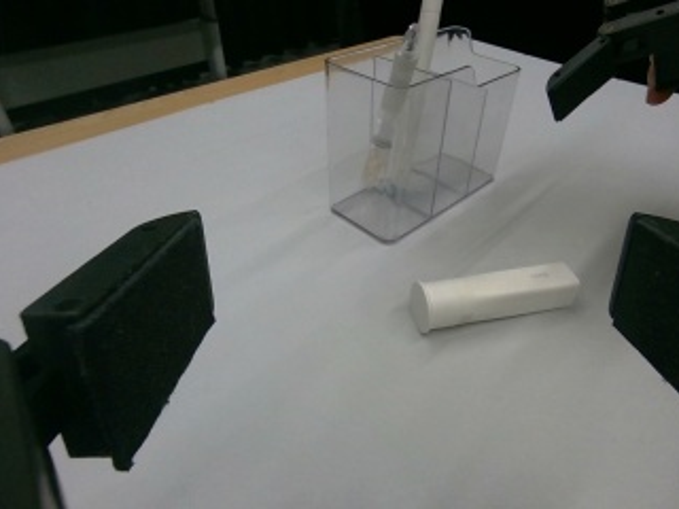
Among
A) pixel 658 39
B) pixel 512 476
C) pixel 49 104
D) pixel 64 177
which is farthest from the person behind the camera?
pixel 49 104

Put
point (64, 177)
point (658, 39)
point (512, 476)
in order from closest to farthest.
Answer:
point (512, 476)
point (658, 39)
point (64, 177)

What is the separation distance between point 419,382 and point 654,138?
374 mm

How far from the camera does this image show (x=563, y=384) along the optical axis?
8.33 inches

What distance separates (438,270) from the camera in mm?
277

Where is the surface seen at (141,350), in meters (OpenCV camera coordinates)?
(-0.029, 0.014, 0.071)

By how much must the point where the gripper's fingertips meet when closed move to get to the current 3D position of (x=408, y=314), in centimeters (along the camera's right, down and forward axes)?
(1.9, 3.1, 13.9)

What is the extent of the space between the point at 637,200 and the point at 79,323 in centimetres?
38.2

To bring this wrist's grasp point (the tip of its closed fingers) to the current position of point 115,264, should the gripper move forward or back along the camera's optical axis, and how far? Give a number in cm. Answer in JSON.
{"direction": "back", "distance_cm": 3.7}

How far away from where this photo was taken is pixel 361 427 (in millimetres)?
200

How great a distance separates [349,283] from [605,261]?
0.538 feet

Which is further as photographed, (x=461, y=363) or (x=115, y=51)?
(x=115, y=51)

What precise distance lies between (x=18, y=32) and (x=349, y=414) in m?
1.75

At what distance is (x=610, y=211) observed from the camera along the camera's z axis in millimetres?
323

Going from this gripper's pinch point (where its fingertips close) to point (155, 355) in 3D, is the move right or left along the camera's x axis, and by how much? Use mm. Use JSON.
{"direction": "left", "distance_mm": 48}

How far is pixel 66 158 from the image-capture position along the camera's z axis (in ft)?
1.27

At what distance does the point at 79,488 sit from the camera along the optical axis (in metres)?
0.18

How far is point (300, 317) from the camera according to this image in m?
0.25

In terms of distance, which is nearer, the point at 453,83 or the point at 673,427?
the point at 673,427

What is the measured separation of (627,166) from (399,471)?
33.6cm

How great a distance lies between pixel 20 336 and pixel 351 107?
0.21m

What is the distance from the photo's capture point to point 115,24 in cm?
165.3

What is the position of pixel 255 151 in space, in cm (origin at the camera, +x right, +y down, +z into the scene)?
(-7.0, -8.7, 39.7)

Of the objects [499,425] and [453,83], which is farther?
[453,83]

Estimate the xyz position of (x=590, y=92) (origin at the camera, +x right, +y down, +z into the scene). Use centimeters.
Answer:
(13.9, -9.0, 24.3)

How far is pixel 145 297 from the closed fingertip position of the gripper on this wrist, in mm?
62

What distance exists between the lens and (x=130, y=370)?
69 millimetres
